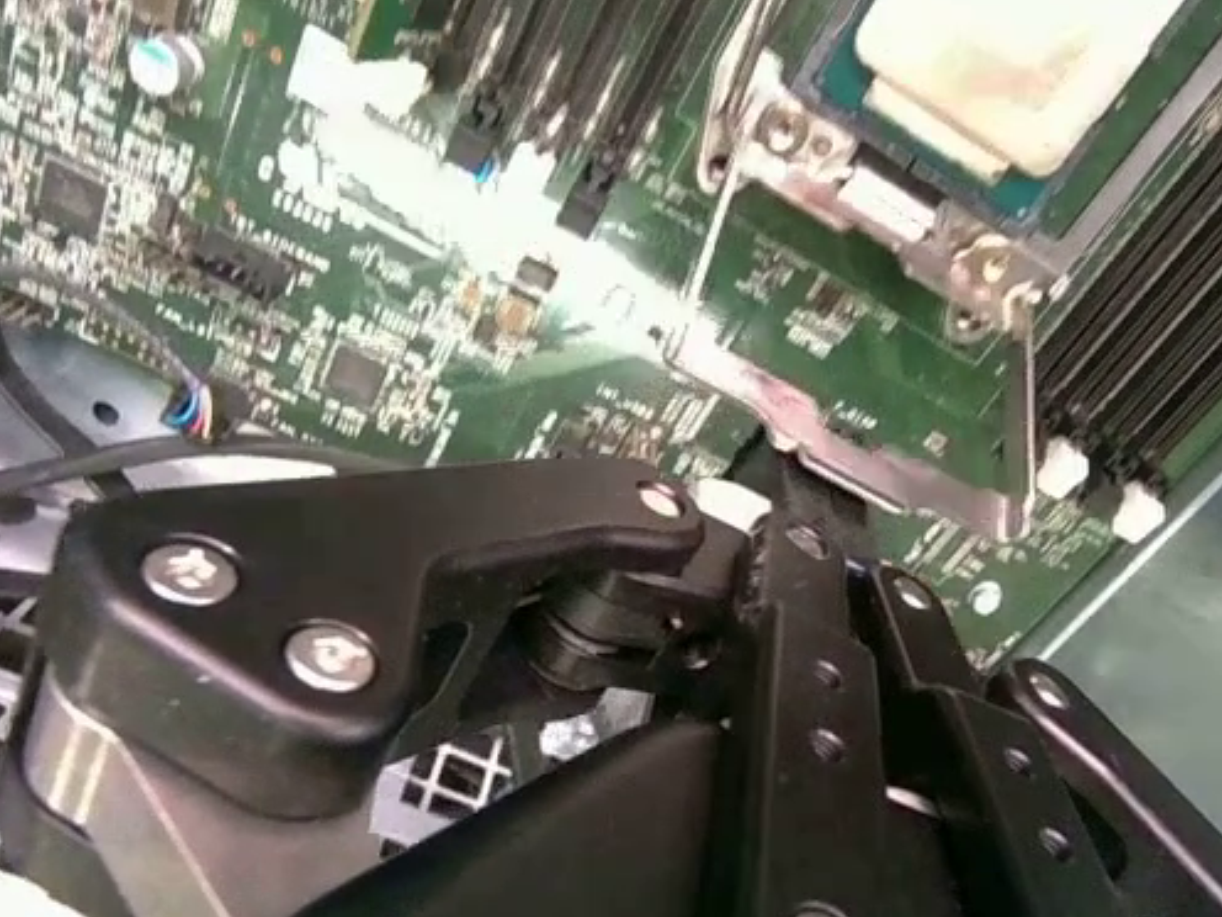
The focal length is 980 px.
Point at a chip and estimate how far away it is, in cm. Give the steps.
Pixel: (75, 198)
Edges: (37, 191), (104, 207)
Size in pixels = sqrt((104 - 37)**2 + (207 - 191)**2) = 69 px
Physical size ~ 1.2 cm
Distance = focal length * physical size / size in pixels = 980 * 1.2 / 69 = 17.0 cm
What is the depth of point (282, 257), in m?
0.187
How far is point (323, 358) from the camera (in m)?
0.198
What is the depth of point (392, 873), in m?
0.062
